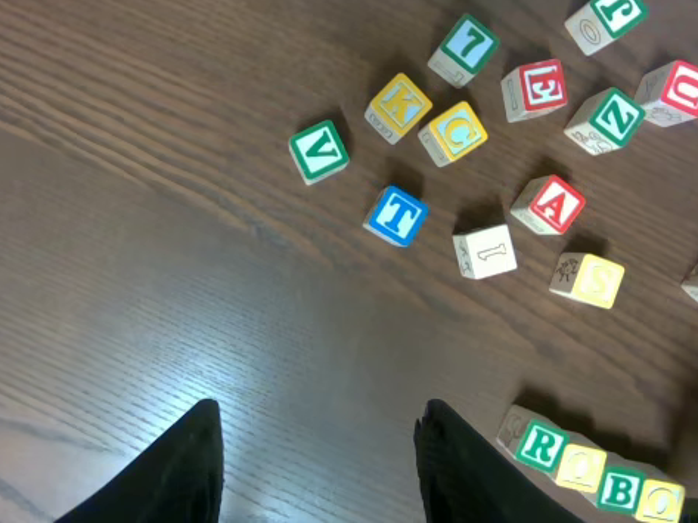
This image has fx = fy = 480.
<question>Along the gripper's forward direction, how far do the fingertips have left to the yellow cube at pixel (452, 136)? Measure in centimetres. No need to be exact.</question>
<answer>24 centimetres</answer>
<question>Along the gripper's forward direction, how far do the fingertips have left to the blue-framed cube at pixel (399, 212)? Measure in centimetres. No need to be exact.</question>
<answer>22 centimetres</answer>
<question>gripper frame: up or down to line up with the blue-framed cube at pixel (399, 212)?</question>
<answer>down</answer>
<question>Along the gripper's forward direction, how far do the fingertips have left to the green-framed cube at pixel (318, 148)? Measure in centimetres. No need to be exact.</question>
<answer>23 centimetres</answer>
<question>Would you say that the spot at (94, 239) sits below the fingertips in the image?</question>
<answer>no</answer>
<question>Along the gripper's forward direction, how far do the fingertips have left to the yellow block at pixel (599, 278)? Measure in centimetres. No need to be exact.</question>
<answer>21 centimetres</answer>
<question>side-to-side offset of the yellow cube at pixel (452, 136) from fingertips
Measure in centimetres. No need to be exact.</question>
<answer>right by 9 centimetres</answer>
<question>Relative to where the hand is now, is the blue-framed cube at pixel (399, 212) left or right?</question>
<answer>right</answer>
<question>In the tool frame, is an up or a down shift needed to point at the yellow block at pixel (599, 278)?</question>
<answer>down</answer>
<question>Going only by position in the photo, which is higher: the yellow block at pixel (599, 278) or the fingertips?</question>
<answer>the yellow block at pixel (599, 278)</answer>
